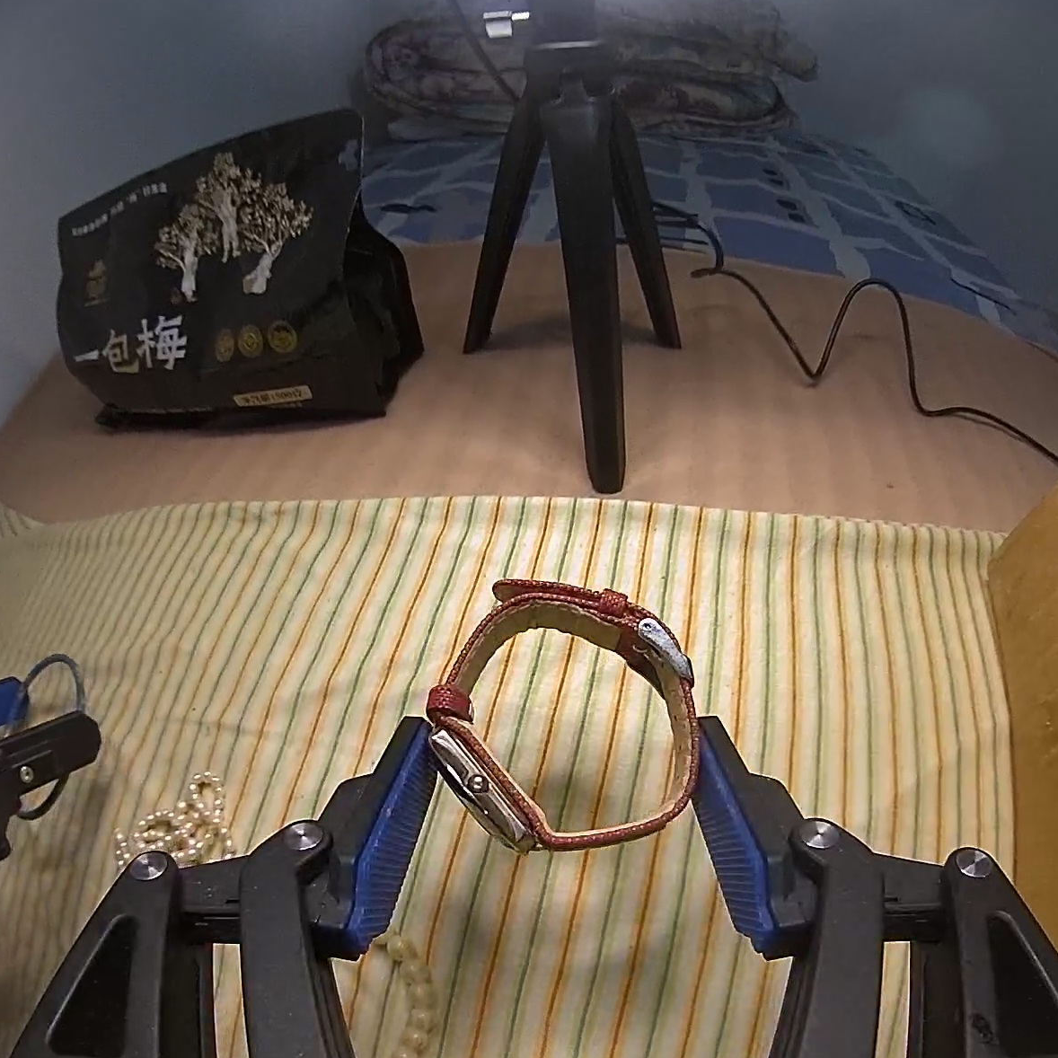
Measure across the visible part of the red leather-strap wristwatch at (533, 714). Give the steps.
Actual span ≈ 5.5 cm
Opposite edges: (429, 718), (695, 709)
Span in the image = √((695 − 429)² + (718 − 709)²) = 266 px
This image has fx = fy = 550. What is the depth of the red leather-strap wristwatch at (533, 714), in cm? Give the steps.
Distance from the camera = focal length × actual span / span in the image = 550 × 5.5 / 266 = 11.4 cm
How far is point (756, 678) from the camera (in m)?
0.17
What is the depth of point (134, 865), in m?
0.06
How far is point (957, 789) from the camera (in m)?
0.14
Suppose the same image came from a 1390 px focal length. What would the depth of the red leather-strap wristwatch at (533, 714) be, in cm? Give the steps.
Distance from the camera = focal length × actual span / span in the image = 1390 × 5.5 / 266 = 28.7 cm
